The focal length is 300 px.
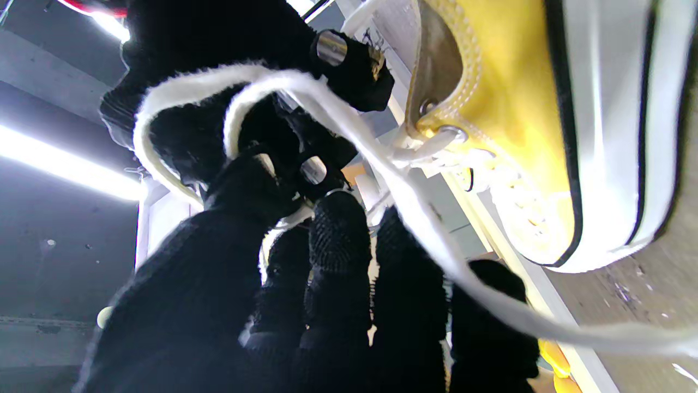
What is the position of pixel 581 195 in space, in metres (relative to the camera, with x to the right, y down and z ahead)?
(0.092, -0.006, 0.112)

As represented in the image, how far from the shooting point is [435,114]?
0.349 feet

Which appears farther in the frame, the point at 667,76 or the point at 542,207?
the point at 542,207

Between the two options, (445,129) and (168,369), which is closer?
(168,369)

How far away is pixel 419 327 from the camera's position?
0.09m

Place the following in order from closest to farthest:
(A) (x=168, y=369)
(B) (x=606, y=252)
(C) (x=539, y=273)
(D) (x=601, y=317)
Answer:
(A) (x=168, y=369), (B) (x=606, y=252), (D) (x=601, y=317), (C) (x=539, y=273)

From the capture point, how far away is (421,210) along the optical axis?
96mm

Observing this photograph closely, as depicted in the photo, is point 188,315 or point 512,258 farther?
point 512,258

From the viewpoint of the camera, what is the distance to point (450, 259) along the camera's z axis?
0.09 metres

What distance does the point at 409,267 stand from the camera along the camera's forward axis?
0.317 ft

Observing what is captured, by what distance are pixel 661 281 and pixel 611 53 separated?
14.4cm

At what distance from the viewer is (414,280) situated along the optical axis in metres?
0.10

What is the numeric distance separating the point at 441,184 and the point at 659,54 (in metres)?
0.55

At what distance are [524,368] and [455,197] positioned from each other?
0.53m

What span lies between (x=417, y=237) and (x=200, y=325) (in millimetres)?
67

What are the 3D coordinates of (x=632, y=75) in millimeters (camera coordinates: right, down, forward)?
(81, -38, 81)

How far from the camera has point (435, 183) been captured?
617 millimetres

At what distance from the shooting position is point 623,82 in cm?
8.2

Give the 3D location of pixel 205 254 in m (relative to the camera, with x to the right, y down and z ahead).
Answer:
(-0.033, 0.011, 0.074)

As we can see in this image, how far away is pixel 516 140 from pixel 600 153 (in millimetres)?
27

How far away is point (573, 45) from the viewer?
0.07 m

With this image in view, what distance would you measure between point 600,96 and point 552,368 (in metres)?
0.47

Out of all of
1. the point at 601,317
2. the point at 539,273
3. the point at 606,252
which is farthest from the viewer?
the point at 539,273
